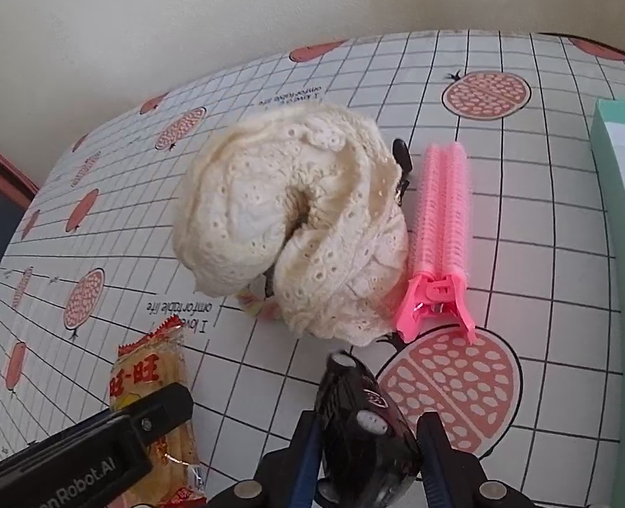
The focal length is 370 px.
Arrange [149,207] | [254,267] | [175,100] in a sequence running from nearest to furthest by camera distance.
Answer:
[254,267]
[149,207]
[175,100]

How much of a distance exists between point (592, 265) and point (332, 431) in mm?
141

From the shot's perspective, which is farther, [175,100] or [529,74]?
[175,100]

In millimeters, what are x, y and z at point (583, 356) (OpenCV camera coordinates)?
(113, 39, 117)

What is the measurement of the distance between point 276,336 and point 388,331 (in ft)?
0.208

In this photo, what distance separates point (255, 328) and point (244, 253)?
0.082 m

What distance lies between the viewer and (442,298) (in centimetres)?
13.5

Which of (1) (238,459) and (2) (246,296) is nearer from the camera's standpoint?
(1) (238,459)

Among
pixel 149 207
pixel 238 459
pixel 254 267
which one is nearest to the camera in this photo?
pixel 254 267

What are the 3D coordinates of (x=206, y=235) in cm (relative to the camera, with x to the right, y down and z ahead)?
(-3.4, -0.7, 11.6)

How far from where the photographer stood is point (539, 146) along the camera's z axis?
184 millimetres

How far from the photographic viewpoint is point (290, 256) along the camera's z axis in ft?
0.421

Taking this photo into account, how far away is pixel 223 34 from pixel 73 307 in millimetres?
417

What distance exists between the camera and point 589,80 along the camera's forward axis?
0.659 feet

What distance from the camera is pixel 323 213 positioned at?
0.431ft

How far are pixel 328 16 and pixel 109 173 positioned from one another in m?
0.342

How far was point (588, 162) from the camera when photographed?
16.5cm

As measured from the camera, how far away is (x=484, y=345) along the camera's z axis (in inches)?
5.48

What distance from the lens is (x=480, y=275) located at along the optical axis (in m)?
0.157

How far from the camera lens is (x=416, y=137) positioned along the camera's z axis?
225mm

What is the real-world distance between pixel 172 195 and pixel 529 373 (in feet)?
0.994

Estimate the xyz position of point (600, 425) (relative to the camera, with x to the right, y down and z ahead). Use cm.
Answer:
(11.4, 6.4, 9.9)
